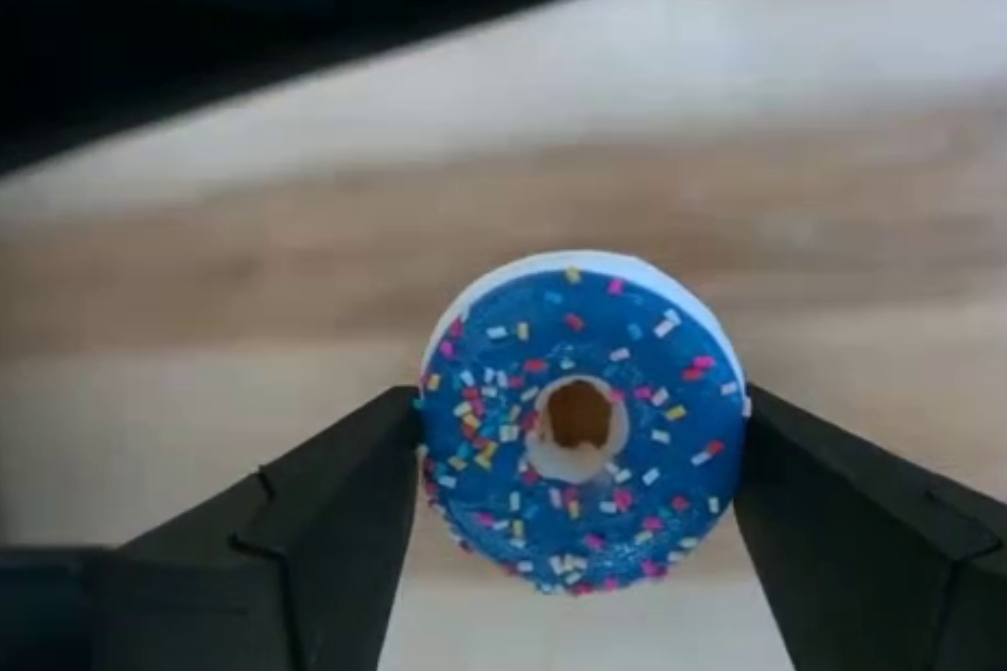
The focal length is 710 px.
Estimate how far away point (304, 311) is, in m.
0.13
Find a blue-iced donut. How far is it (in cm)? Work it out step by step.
Position in the image: (587, 507)
Edge pixels: (584, 252), (584, 591)
Size in pixels = 591 - 252 = 339 px
Physical size: about 4.8 cm
Distance from the camera = focal length * physical size / size in pixels = 710 * 4.8 / 339 = 10.1 cm
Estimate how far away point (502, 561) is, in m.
0.10
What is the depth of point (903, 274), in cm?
10.9
